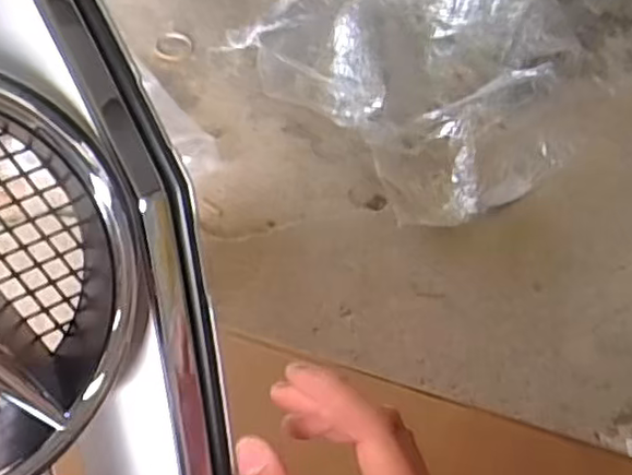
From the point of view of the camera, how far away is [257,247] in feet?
3.768

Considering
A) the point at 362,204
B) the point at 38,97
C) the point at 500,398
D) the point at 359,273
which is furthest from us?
the point at 362,204

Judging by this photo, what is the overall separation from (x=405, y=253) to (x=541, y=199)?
0.956 ft

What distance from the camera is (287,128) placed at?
1.368 metres

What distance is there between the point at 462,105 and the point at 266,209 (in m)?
0.437

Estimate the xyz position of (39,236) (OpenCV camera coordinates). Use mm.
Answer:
(-135, -1, 339)

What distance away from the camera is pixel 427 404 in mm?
838

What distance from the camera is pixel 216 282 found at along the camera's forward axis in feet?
3.613

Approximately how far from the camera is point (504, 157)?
1.305 metres

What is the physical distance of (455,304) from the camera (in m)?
1.132

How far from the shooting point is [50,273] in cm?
34.3

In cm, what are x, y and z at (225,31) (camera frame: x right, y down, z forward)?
(-19.7, -44.8, 150.3)

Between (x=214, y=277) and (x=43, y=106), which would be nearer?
(x=43, y=106)

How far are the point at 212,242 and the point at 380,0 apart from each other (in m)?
0.813

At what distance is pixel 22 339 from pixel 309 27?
4.341ft

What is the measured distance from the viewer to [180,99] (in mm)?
1408

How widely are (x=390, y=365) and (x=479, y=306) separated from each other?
0.635 feet

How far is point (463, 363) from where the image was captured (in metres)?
1.060

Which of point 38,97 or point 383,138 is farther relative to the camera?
point 383,138

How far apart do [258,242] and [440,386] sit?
0.361m

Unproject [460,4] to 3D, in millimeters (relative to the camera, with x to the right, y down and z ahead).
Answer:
(319, -516, 1552)

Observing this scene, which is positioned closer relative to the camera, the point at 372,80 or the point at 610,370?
the point at 610,370

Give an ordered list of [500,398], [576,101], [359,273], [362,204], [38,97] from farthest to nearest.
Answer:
[576,101] > [362,204] > [359,273] > [500,398] > [38,97]
